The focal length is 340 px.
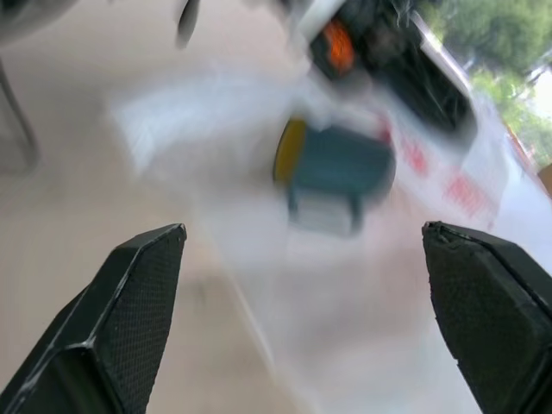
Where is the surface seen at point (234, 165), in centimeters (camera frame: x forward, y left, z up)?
(31.4, 3.5, 3.9)

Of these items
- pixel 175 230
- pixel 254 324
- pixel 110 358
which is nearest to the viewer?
pixel 110 358

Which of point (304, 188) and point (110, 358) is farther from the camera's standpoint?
point (304, 188)

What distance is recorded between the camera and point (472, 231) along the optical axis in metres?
0.085

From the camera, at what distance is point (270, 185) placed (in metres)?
0.316

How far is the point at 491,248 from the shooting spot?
7.5 cm

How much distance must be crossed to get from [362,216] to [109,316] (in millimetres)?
301

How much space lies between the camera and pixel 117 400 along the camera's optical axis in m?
0.061

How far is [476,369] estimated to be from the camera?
0.074 metres

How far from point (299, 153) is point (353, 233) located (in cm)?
10.4

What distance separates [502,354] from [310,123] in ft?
0.753

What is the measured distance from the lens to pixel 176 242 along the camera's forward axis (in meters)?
0.096

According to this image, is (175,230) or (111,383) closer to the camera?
(111,383)

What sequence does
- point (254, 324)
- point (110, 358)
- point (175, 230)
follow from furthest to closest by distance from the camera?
1. point (254, 324)
2. point (175, 230)
3. point (110, 358)

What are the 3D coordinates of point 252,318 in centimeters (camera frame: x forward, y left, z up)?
(23.7, 1.4, -7.8)

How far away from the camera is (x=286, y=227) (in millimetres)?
297

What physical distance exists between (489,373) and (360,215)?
0.270m

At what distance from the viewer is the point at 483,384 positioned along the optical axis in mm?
72

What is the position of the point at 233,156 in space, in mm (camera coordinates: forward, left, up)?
(318, 36, 47)

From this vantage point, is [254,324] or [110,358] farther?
[254,324]

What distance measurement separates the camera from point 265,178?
12.54 inches

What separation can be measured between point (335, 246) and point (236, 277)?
10.0cm

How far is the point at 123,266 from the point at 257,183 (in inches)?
9.72
